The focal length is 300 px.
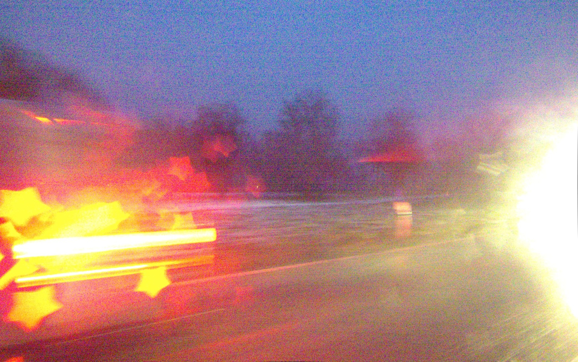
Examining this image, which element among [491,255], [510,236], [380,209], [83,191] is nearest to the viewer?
[83,191]

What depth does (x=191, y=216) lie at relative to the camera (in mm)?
2202

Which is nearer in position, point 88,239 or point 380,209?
point 88,239

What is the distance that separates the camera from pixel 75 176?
1865mm

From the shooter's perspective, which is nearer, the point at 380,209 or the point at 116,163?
the point at 116,163

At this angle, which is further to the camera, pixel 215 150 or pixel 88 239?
pixel 215 150

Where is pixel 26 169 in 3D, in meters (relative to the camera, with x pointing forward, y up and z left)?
(1.80, 0.08, 1.61)

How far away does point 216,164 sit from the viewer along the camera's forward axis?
2.37m

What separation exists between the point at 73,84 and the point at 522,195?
31296 millimetres

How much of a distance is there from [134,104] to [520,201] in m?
24.7

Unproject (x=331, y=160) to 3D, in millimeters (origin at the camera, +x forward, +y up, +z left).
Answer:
(58760, 4418, -7949)

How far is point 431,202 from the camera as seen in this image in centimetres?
1957

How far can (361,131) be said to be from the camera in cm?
3770

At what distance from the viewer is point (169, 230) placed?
2134 mm

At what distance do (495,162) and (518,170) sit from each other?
27845 millimetres

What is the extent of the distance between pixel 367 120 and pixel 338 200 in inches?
761

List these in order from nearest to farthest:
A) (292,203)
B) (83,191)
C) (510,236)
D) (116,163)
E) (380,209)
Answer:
(83,191)
(116,163)
(510,236)
(380,209)
(292,203)

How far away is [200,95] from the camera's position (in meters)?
2.12

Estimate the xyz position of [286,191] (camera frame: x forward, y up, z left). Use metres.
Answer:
(30.89, -0.86, 0.54)

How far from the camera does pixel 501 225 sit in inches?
405

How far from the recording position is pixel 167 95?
2.09 meters

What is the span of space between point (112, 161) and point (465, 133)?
29.4 meters

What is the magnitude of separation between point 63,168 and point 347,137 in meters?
27.7
